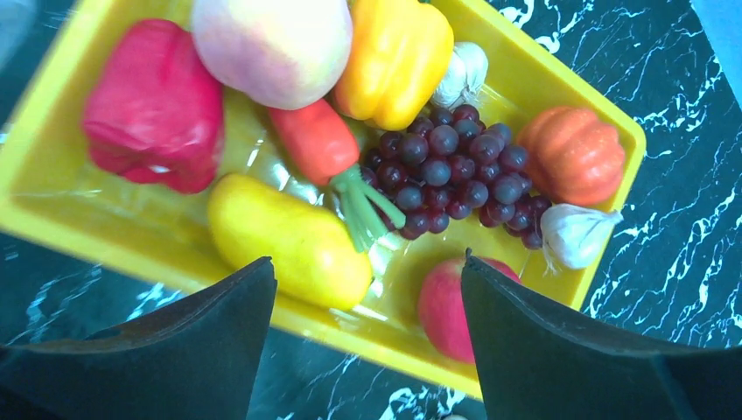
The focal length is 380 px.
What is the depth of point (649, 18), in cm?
38.1
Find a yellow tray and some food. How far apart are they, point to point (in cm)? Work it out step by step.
Yellow tray: at (129, 227), depth ≈ 23.3 cm
Food: at (274, 54), depth ≈ 17.5 cm
Gap in the image plane ≈ 13.3 cm
Depth gap = 23.3 - 17.5 = 5.8 cm
Distance = sqrt(gap in the image plane^2 + depth gap^2) = sqrt(13.3^2 + 5.8^2) = 14.5 cm
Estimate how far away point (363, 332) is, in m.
0.25
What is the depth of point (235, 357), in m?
0.11
